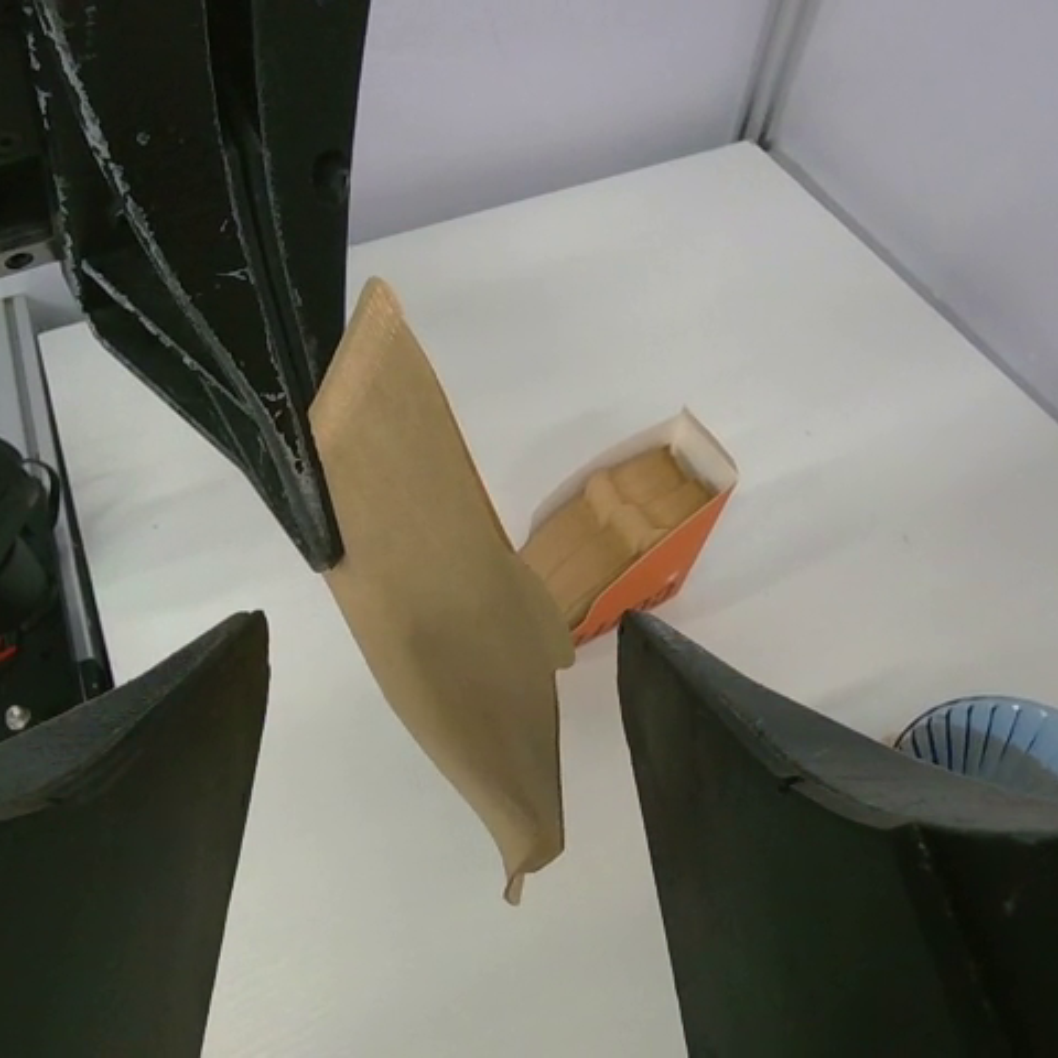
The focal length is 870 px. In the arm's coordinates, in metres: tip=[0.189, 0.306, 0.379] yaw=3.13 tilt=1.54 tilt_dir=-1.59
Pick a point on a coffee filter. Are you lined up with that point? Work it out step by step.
Coffee filter: pixel (448, 596)
Spot straight below the gripper: (439, 631)
Error right in the image ≈ 0.002 m
Error up in the image ≈ 0.002 m
Image right, in the arm's axes = (cos(yaw), sin(yaw)) = (cos(3.13), sin(3.13)) = (-1.000, 0.012)
Image up, in the arm's axes = (-sin(yaw), cos(yaw)) = (-0.012, -1.000)
Move = error right × image right + error up × image up = 0.002 × (-1.000, 0.012) + 0.002 × (-0.012, -1.000) = (-0.002, -0.002) m
Goal = tip + move = (0.189, 0.306) + (-0.002, -0.002) = (0.187, 0.304) m
Length of the move = √((-0.002)² + (-0.002)²) = 0.003 m
Lined up (within 0.02 m)? 0.003 < 0.02, so yes
